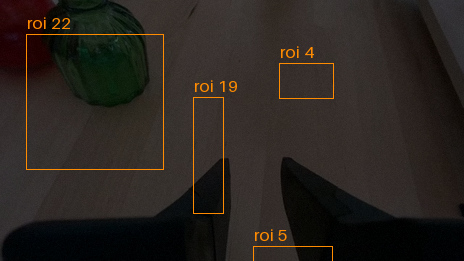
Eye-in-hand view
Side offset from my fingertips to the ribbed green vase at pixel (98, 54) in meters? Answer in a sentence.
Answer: The side-to-side move that centers the gripper on the ribbed green vase at pixel (98, 54) is 0.097m left.
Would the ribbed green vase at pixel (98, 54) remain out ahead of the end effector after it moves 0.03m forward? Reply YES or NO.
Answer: YES
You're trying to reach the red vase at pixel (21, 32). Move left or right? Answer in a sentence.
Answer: To bring the tool in line with the red vase at pixel (21, 32), nudge it left.
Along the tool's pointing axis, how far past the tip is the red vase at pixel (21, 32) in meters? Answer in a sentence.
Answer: The gripper's remaining advance to be level with the red vase at pixel (21, 32) is 0.086m.
